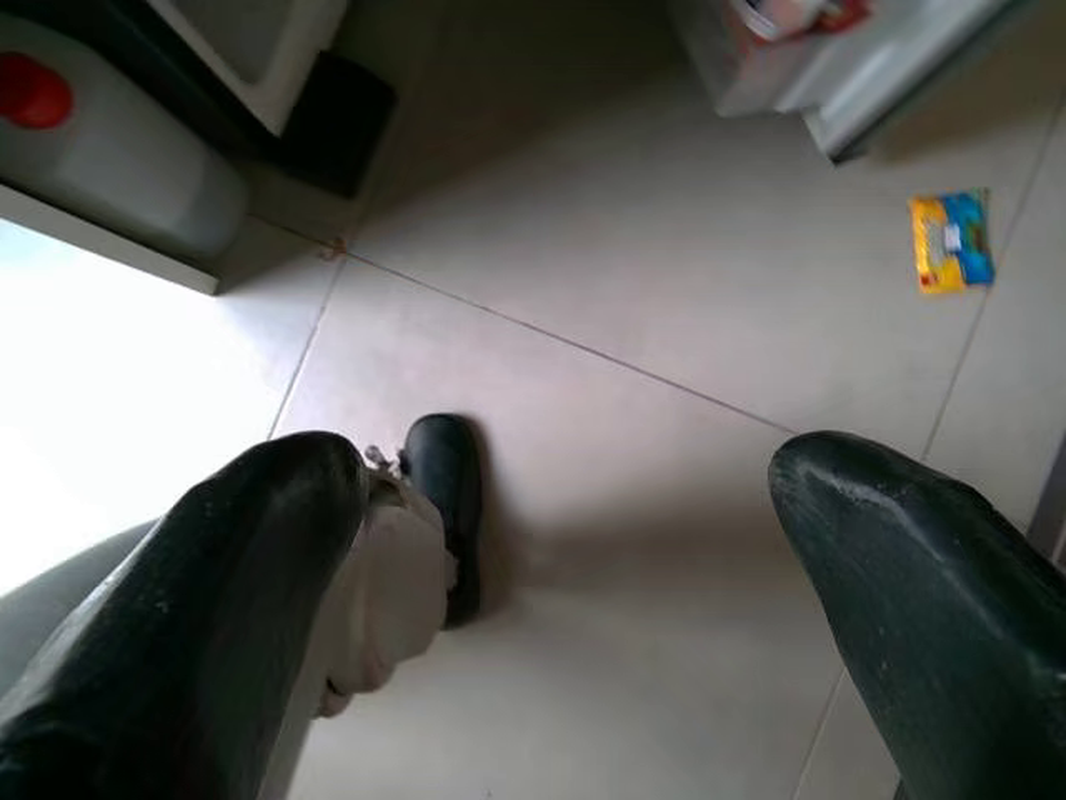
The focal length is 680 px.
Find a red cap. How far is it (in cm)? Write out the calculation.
Pixel: (35, 92)
Edges: (36, 62), (36, 127)
Span in the image = 127 - 62 = 65 px
Real span ≈ 3.8 cm
Depth = focal length × real span / span in the image = 680 × 3.8 / 65 = 39.8 cm
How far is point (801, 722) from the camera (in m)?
0.623
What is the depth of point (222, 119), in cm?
53.2
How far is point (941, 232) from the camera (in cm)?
63.2
